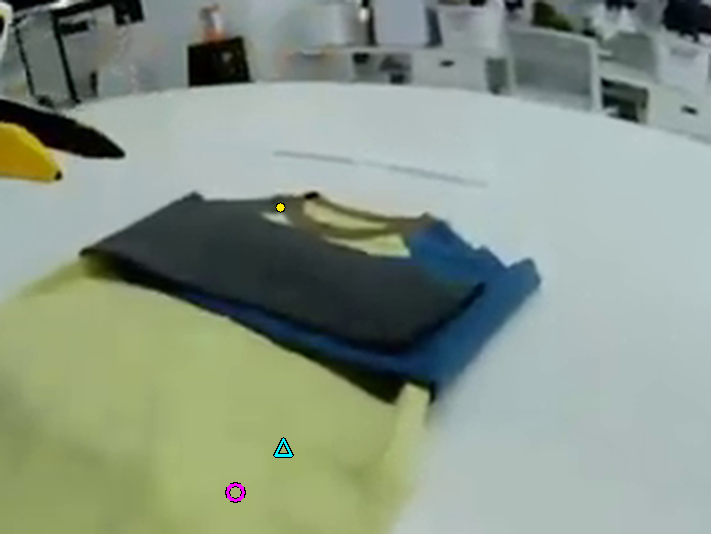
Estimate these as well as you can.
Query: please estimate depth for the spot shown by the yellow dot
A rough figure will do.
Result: Somewhere near 46cm.
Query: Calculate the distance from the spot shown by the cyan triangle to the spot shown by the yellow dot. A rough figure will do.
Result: Estimated: 28cm.
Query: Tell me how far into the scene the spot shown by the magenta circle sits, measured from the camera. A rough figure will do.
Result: It's 19cm away.
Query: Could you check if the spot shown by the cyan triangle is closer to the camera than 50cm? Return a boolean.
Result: true
